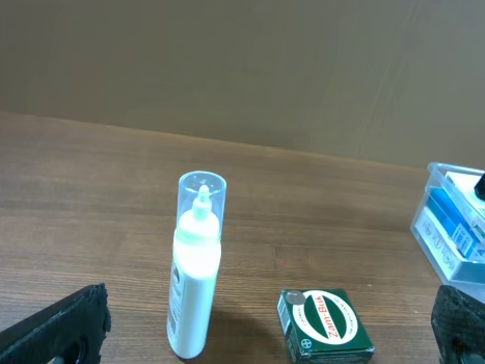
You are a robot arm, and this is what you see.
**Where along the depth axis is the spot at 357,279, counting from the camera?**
35.9 cm.

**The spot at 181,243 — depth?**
21.3 cm.

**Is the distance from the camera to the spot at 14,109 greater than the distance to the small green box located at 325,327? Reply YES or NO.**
YES.

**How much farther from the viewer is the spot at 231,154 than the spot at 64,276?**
26.4 cm.

